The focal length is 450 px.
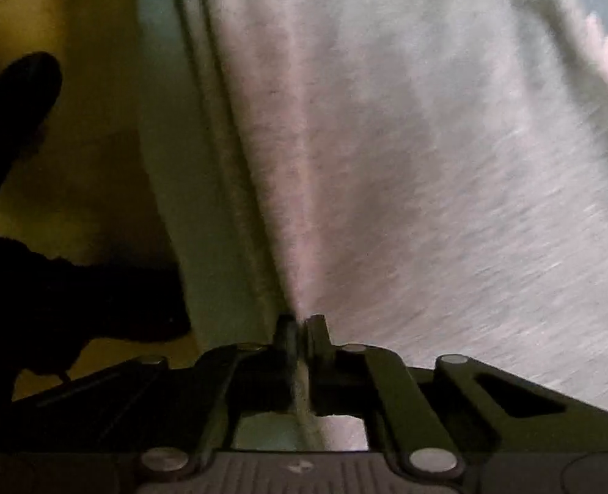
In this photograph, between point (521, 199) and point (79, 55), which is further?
point (79, 55)

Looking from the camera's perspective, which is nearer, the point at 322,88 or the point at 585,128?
the point at 322,88

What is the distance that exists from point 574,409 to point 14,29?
0.888m

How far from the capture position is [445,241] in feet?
0.676

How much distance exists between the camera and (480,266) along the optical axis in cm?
21.1

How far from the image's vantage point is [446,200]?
0.207 m

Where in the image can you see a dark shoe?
[10, 120]

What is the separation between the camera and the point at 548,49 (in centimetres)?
23.0

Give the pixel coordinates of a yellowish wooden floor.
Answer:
(84,5)

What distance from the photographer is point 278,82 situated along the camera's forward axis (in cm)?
18.8

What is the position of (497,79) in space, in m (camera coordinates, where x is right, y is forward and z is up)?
(0.105, 0.220, 0.089)

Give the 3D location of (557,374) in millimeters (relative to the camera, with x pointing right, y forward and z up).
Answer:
(140, 219, -72)

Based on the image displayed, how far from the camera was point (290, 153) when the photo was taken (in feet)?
0.619

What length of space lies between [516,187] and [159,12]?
198mm

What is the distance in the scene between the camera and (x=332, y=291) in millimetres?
193

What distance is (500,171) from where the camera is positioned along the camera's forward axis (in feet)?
0.712

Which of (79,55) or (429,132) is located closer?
(429,132)

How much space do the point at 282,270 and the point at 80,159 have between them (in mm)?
609

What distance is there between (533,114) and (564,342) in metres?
0.128
